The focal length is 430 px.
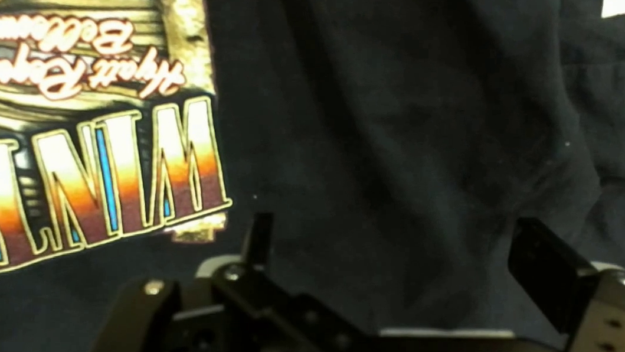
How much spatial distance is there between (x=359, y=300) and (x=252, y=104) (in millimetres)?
100

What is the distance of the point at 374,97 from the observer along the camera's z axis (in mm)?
143

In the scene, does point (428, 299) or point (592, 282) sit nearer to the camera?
point (592, 282)

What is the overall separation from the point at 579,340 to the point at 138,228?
0.508 feet

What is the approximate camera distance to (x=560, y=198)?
0.527 ft

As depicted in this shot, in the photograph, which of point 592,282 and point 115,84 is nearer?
point 592,282

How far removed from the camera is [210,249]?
0.603 feet

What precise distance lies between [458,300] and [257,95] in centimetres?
11.2

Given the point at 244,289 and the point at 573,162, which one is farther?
the point at 573,162

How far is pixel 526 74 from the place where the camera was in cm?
12.6

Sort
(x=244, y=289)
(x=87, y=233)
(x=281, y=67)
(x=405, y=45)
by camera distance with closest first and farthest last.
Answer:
(x=244, y=289) < (x=405, y=45) < (x=281, y=67) < (x=87, y=233)

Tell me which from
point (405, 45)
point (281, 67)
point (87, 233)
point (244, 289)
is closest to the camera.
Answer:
point (244, 289)

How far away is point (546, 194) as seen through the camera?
15.8 centimetres

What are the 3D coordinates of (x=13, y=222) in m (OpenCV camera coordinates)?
(-0.113, 0.018, 0.165)

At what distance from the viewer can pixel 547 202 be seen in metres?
0.162

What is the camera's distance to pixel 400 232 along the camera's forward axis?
0.572 feet

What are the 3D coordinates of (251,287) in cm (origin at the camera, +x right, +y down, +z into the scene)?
(-1.5, 2.8, 10.6)

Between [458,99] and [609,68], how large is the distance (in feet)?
0.197

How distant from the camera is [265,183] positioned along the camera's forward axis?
0.173m

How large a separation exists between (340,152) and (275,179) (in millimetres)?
28

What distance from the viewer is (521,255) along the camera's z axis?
0.500ft

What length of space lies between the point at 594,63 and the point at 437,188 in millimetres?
69

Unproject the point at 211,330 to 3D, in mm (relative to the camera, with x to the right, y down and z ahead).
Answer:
(-26, 40, 111)
